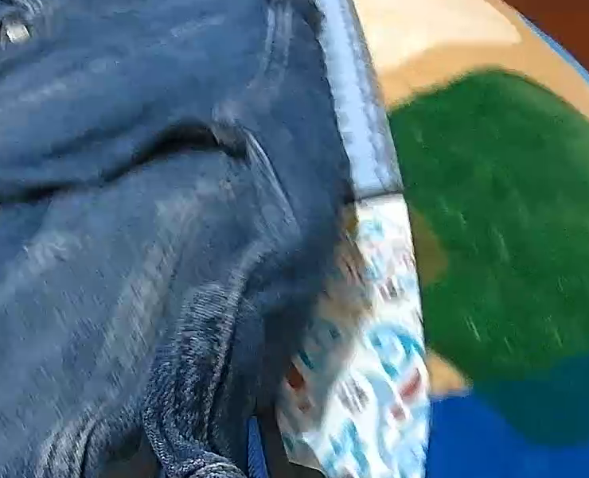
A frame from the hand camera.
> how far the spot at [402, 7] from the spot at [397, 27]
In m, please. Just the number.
0.030
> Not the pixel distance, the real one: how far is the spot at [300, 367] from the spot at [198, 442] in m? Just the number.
0.057
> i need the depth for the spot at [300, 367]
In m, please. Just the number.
0.151
